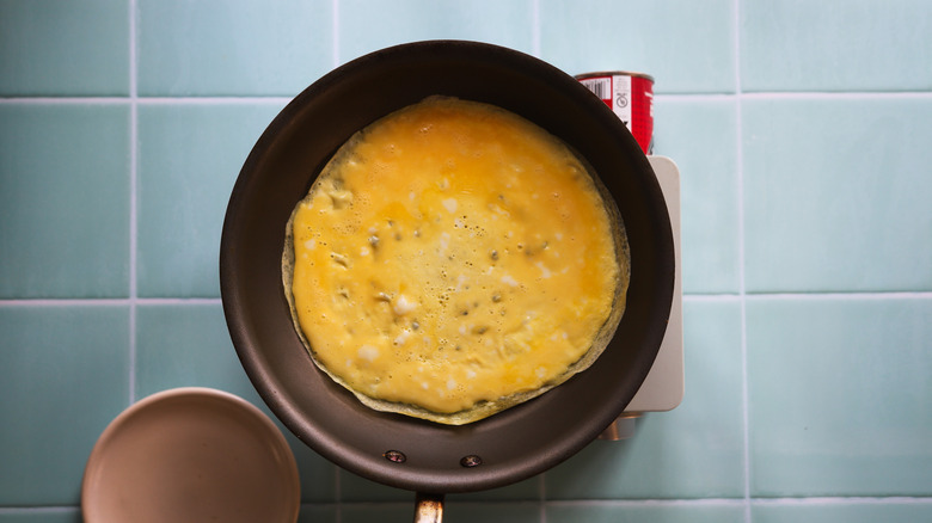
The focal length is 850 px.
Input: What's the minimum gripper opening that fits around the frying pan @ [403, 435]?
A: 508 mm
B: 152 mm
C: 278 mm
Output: C
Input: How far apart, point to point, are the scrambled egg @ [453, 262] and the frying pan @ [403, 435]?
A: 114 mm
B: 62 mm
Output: A
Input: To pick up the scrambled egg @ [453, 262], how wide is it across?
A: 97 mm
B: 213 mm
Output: B
